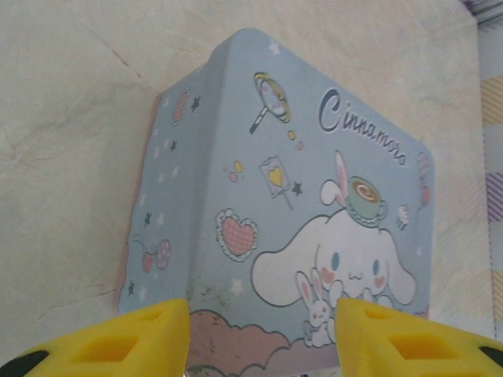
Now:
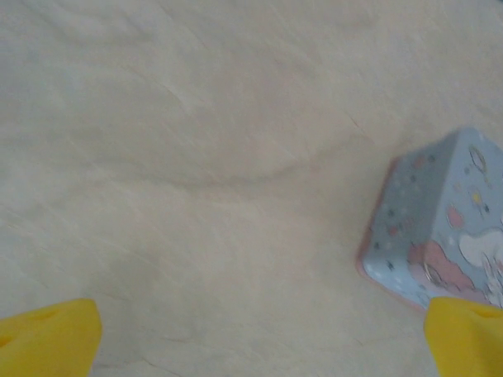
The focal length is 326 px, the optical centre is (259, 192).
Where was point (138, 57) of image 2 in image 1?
out of view
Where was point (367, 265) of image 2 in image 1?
hidden
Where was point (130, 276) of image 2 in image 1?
out of view
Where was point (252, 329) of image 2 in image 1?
out of view
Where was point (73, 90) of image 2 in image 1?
out of view
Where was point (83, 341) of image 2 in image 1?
on the gripper
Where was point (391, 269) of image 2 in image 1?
hidden
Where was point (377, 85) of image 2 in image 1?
out of view
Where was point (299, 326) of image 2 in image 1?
out of view
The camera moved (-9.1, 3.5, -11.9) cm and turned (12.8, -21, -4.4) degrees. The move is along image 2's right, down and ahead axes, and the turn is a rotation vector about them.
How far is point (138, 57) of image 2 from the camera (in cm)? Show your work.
Match in image 1: out of view, so can't triangulate
Estimated depth ≈ 24.6 cm
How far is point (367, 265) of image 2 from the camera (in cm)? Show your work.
Match in image 1: hidden, so can't triangulate
Estimated depth ≈ 26.0 cm
